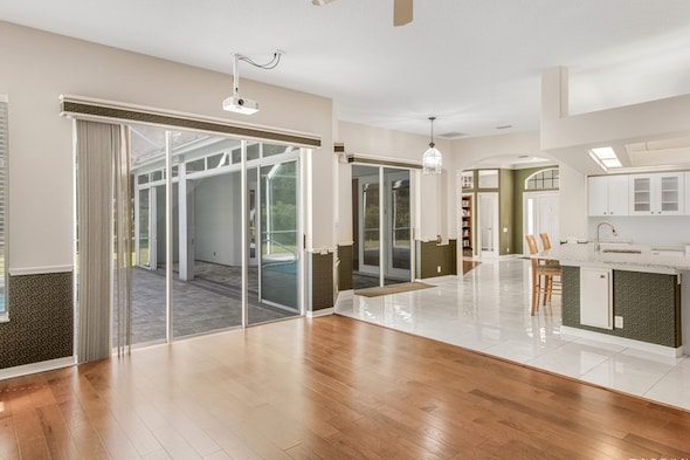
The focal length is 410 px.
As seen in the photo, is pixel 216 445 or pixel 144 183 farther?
pixel 144 183

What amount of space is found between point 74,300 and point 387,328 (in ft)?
11.2

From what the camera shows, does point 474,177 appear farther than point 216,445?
Yes

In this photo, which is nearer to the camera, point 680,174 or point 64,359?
point 64,359

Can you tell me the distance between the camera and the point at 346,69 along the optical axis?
4833 millimetres

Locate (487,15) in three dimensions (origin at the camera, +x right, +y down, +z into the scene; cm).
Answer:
(122, -185, 355)

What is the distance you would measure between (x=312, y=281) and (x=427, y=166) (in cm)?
249

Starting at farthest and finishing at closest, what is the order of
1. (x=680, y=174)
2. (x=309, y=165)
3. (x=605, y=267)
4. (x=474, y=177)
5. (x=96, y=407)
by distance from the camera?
(x=474, y=177) > (x=680, y=174) > (x=309, y=165) > (x=605, y=267) > (x=96, y=407)

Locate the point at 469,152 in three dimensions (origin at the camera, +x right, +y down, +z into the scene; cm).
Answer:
(276, -171, 912)

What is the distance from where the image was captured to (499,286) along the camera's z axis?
8083 mm

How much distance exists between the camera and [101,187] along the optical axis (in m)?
4.01

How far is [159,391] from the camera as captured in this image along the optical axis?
3.30 metres

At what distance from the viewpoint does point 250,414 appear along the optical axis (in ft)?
9.53

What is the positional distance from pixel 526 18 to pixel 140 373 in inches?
182

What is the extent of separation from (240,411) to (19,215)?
8.76 ft

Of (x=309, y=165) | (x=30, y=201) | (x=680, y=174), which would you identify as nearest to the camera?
(x=30, y=201)

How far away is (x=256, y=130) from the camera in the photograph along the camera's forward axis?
5.13 m

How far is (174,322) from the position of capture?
196 inches

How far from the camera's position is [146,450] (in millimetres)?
2468

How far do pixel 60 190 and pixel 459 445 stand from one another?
3998mm

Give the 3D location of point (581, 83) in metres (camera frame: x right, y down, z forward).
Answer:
(3.10, -1.91, 5.40)

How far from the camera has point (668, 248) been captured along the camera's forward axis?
7.18 meters

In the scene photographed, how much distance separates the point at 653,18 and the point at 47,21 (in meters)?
5.30
